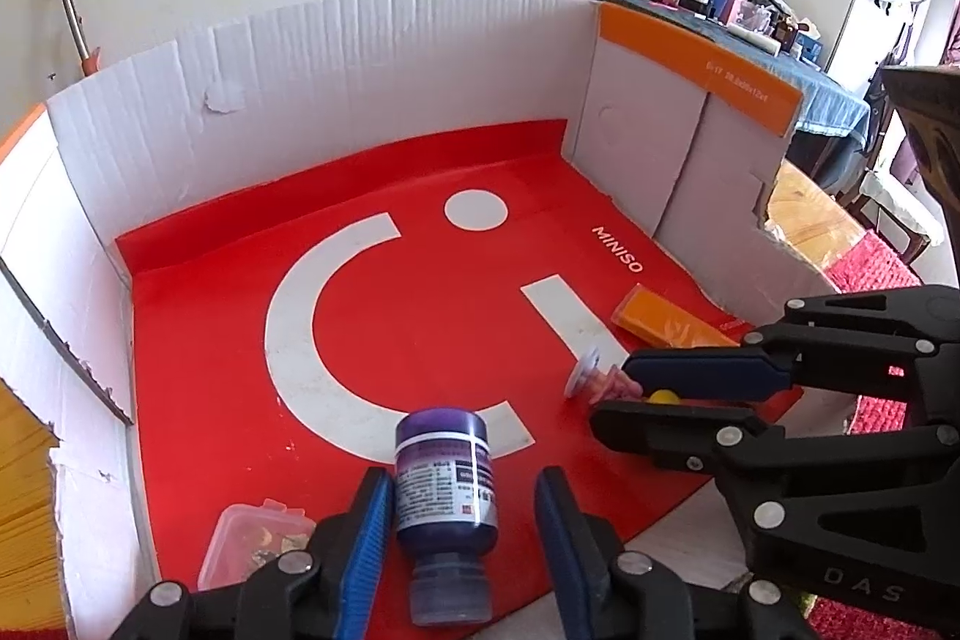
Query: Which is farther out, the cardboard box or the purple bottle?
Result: The cardboard box.
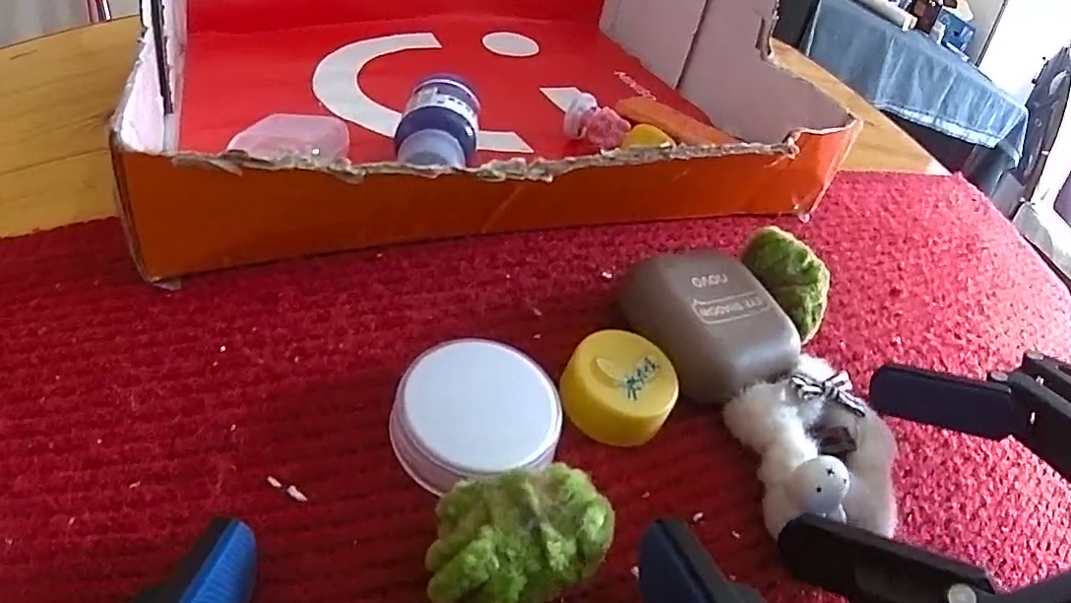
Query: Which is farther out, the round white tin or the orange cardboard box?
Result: The orange cardboard box.
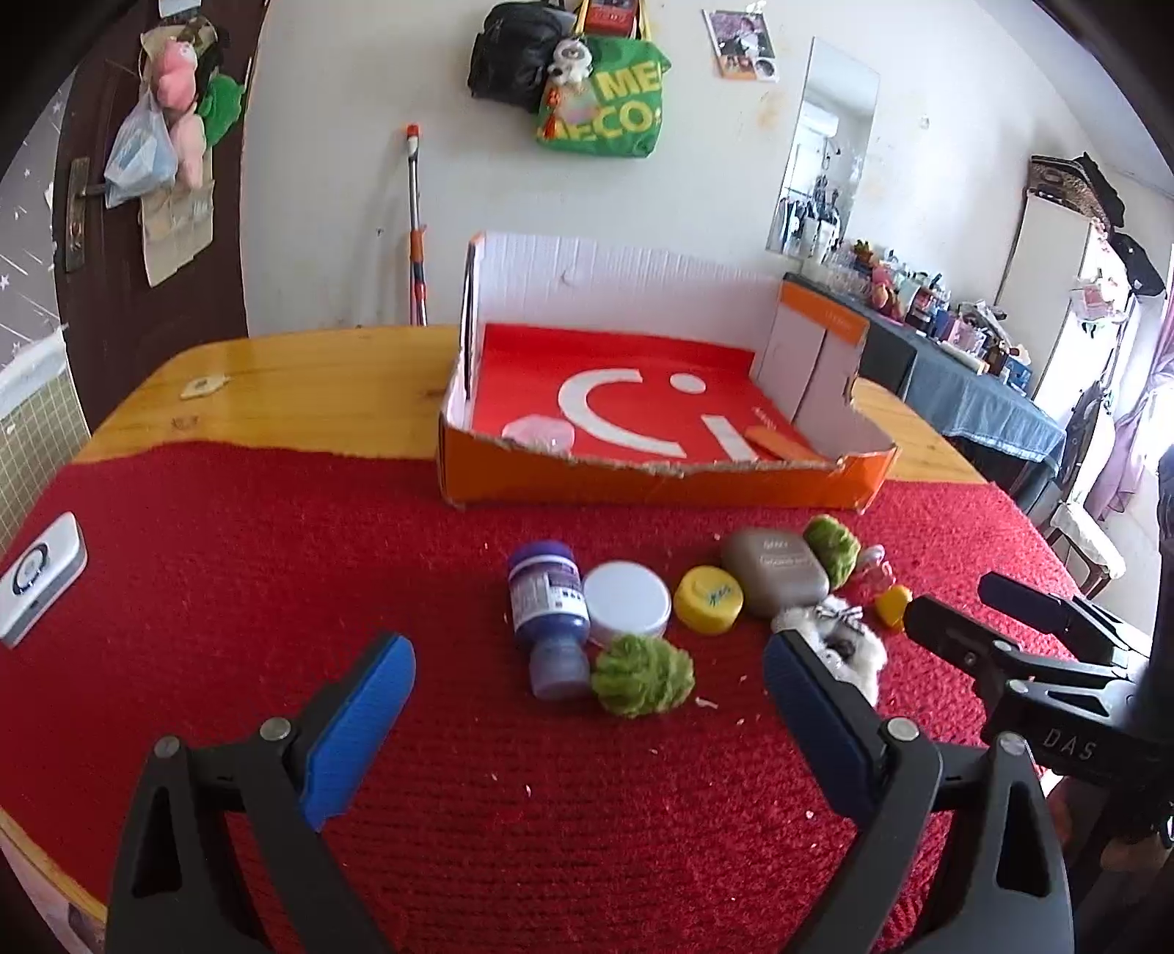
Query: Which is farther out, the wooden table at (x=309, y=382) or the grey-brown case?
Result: The wooden table.
